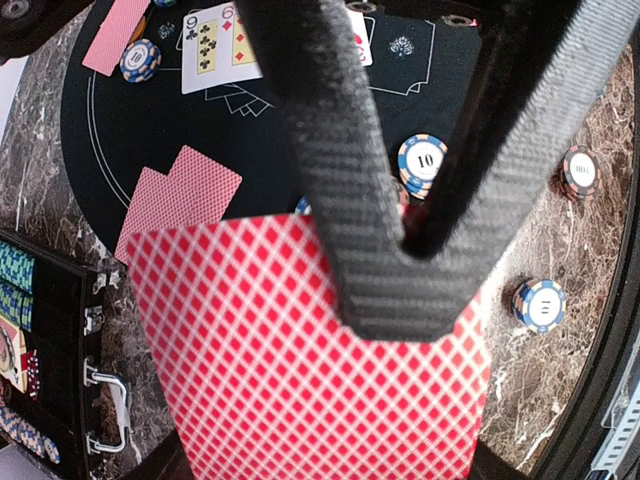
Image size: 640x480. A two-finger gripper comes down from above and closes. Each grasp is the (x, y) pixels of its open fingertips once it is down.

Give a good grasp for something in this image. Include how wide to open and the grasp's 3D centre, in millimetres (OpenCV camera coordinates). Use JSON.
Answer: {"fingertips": [[518, 337], [549, 266]], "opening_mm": 61, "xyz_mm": [174, 47, 225]}

